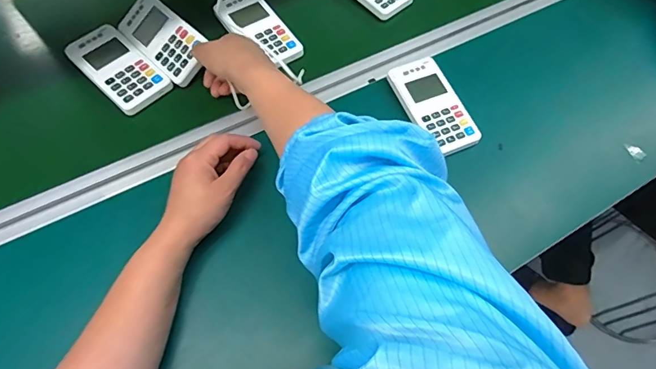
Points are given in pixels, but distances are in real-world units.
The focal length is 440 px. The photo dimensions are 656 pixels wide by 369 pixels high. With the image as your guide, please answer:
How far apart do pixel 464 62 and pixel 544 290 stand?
0.86 meters

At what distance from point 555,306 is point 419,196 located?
45.25 inches

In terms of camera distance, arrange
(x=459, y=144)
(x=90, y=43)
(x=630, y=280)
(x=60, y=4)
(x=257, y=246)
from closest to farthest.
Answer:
(x=257, y=246) < (x=459, y=144) < (x=90, y=43) < (x=60, y=4) < (x=630, y=280)

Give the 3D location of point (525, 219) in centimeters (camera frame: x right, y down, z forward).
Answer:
(24.1, 4.3, 52.4)

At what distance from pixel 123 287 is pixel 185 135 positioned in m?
0.21

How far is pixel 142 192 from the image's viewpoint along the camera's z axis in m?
0.53

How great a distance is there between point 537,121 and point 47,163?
71.0 cm

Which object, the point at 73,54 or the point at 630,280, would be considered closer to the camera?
the point at 73,54

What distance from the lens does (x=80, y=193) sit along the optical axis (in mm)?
520

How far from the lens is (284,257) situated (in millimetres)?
486

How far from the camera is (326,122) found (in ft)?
1.11

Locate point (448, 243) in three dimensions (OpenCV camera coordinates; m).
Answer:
(0.069, 0.033, 0.246)

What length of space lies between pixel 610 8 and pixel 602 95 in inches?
7.48

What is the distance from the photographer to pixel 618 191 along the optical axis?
1.824ft

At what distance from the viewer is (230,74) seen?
0.48 meters

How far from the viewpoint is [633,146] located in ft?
1.98

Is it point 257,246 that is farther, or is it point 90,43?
point 90,43

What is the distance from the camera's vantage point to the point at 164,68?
0.59 meters

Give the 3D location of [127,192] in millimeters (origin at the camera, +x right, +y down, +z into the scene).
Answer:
(-231, 9, 523)

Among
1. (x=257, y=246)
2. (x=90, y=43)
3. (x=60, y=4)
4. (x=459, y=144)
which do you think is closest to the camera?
(x=257, y=246)

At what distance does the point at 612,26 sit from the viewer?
72.1 centimetres

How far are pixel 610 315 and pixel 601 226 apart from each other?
0.925 ft

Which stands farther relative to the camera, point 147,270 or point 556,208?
point 556,208
